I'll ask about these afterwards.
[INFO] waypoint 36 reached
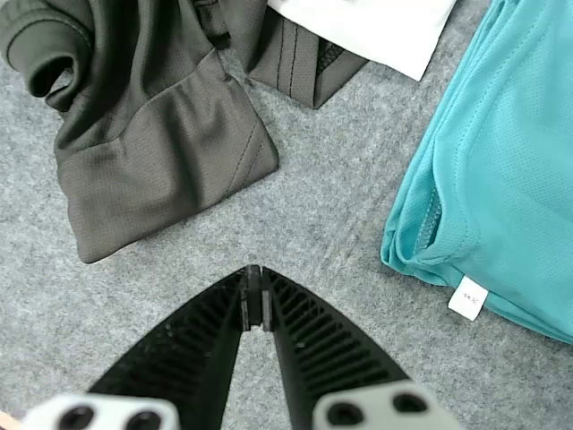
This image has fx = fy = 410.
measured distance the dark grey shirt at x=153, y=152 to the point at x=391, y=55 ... 114 millimetres
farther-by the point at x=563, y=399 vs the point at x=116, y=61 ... 33 millimetres
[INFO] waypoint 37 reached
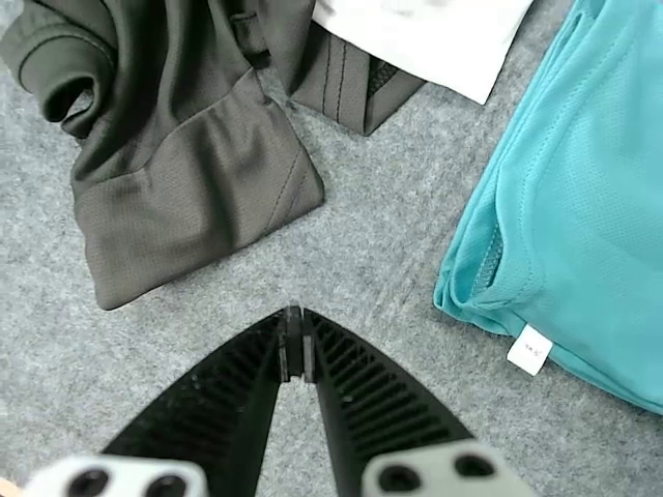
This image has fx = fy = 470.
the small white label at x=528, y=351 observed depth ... 190 millimetres
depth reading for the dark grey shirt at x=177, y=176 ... 180 millimetres
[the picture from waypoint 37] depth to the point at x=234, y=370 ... 104 millimetres
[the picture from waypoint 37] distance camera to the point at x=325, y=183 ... 200 millimetres
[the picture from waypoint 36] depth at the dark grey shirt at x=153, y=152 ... 177 millimetres
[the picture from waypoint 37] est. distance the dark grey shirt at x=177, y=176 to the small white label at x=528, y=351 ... 155 millimetres
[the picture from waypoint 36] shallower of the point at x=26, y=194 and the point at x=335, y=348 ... the point at x=335, y=348
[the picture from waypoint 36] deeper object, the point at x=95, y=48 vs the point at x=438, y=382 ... the point at x=438, y=382
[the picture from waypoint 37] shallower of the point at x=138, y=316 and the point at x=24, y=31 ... the point at x=24, y=31
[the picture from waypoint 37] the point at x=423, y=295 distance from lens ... 204 millimetres
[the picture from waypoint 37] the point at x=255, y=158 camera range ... 189 millimetres
